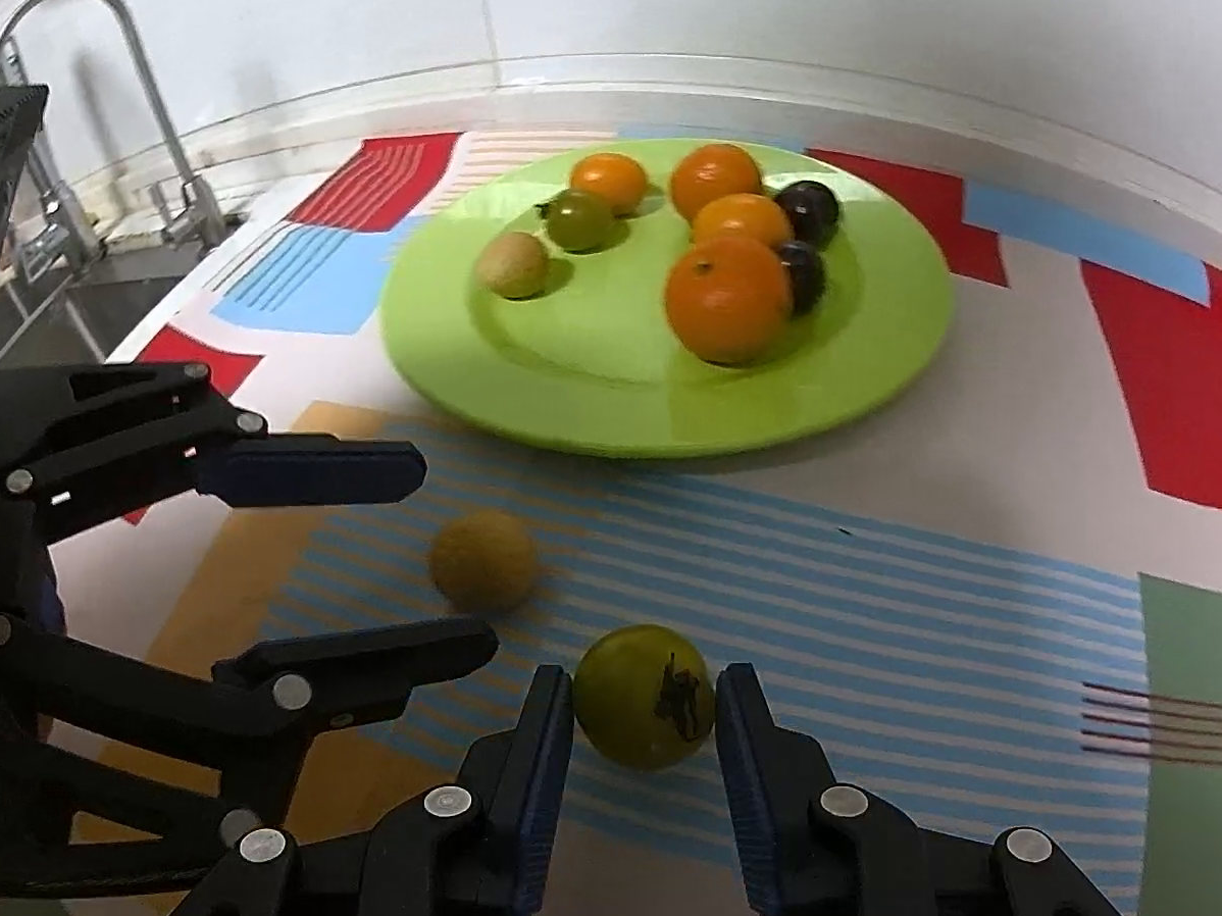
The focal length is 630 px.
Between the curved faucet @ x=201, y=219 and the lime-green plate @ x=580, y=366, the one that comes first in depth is the lime-green plate.
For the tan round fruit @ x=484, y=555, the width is 2.8 centimetres.
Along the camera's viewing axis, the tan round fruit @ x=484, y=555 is 14.5 centimetres out.
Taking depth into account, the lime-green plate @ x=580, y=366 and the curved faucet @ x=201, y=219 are 36.3 centimetres apart.
